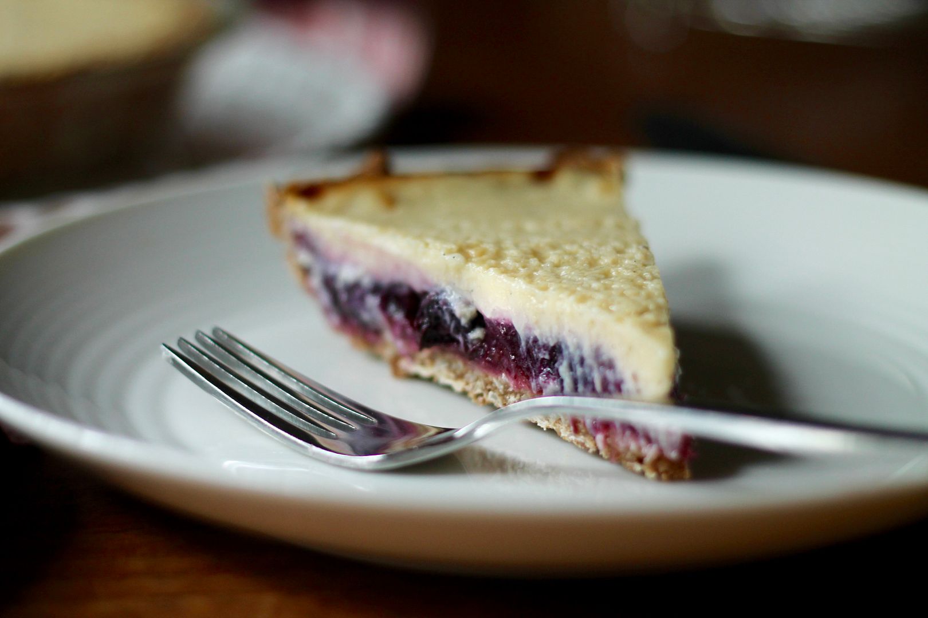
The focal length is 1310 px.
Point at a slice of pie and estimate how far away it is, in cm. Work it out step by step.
Position in the image: (498, 289)
Opposite edges: (272, 193), (673, 363)
Size in the image = sqrt((673 - 272)^2 + (363 - 193)^2) = 436 px
Actual size ≈ 9.5 cm
Depth = focal length * actual size / size in the image = 1310 * 9.5 / 436 = 28.5 cm
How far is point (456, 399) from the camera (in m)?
0.282
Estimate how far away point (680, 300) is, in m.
0.322
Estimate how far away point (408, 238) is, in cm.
29.0
